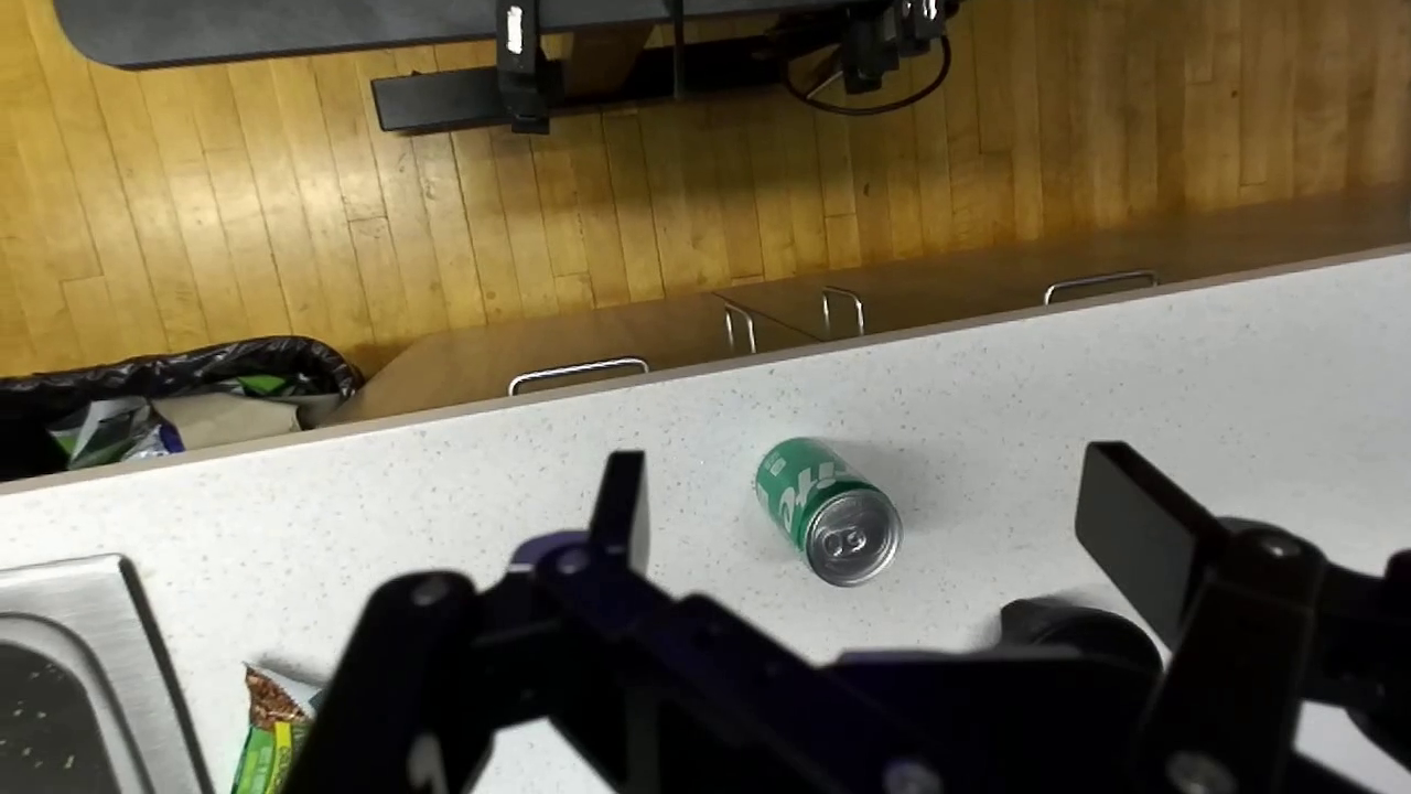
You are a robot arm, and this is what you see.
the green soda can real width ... 5.0 cm.
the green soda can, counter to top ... 11.2 cm.
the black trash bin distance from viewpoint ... 81.6 cm.
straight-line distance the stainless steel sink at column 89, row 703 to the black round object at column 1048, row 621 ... 58.9 cm.
